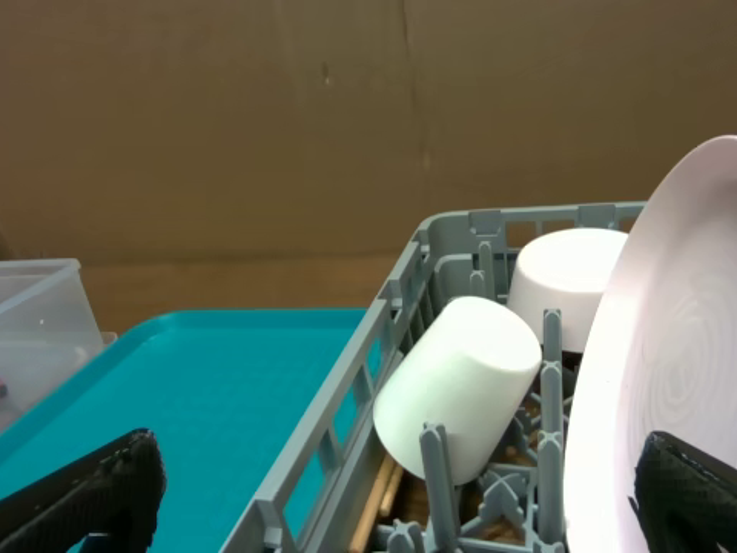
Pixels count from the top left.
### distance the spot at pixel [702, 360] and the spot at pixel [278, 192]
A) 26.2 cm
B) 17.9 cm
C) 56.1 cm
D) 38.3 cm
C

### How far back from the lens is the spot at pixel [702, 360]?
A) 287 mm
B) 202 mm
B

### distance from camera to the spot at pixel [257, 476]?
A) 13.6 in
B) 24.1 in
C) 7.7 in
A

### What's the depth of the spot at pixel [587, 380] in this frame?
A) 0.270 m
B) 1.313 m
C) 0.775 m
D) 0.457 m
A

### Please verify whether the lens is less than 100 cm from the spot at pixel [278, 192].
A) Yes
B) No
A

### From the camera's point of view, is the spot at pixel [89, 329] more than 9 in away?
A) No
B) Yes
B

